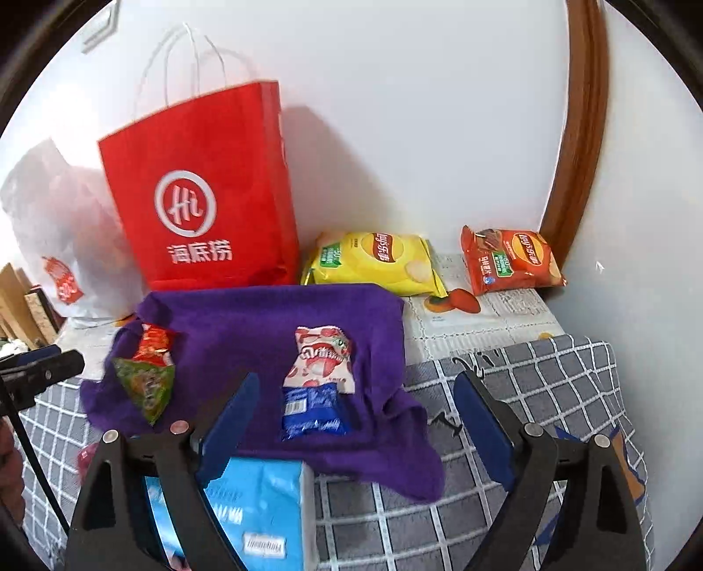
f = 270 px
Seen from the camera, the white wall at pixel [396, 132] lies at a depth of 32.3cm.
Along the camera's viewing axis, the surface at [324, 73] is 25.4cm out.
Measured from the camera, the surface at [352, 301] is 32.1cm away.
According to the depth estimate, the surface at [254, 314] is 32.7cm from the camera.
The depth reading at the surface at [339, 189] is 37.5cm.
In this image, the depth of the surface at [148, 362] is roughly 23.0cm.
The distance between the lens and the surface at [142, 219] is 25.0cm.
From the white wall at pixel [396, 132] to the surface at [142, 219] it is 35.6cm.
